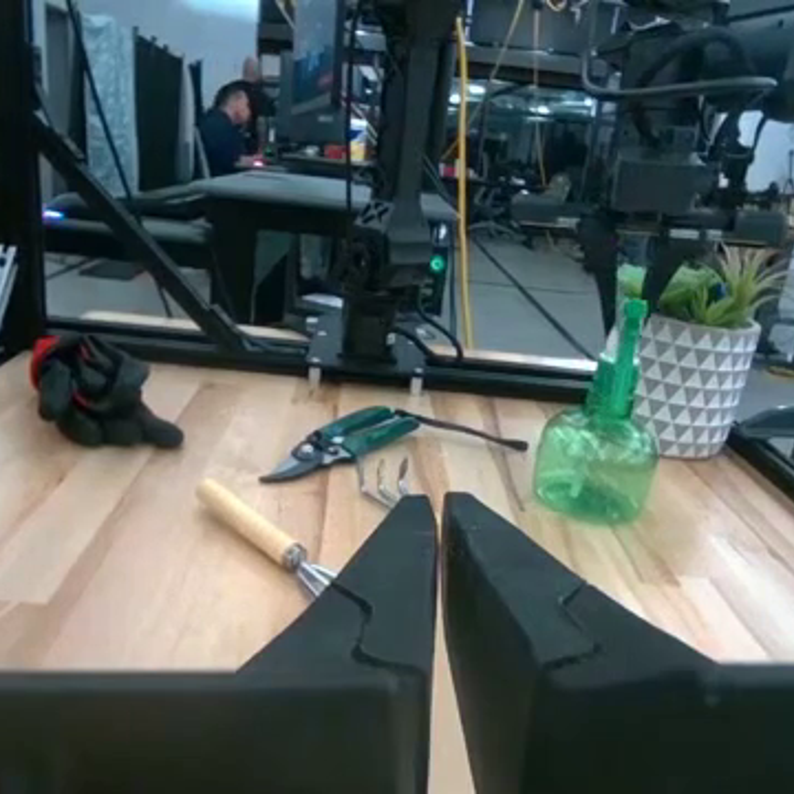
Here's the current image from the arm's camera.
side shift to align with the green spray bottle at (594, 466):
14.7 cm to the right
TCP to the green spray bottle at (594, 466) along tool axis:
36.2 cm
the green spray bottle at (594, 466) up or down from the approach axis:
down
